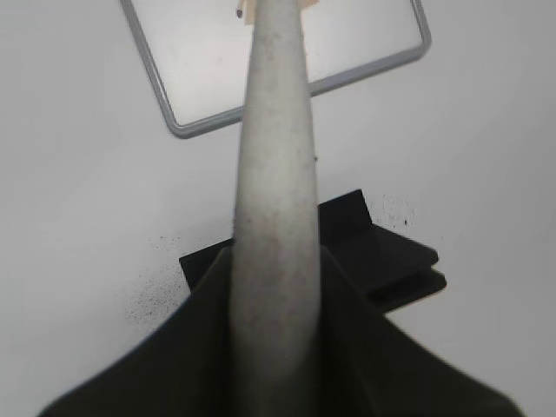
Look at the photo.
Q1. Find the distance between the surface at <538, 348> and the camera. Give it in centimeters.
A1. 37.2 cm.

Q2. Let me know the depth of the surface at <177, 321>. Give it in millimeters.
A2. 82 mm.

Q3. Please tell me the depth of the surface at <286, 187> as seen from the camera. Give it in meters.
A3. 0.092 m.

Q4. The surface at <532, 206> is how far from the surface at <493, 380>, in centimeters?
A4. 15.3 cm.

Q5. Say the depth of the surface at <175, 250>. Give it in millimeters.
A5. 341 mm.

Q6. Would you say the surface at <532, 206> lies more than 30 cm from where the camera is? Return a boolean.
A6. True

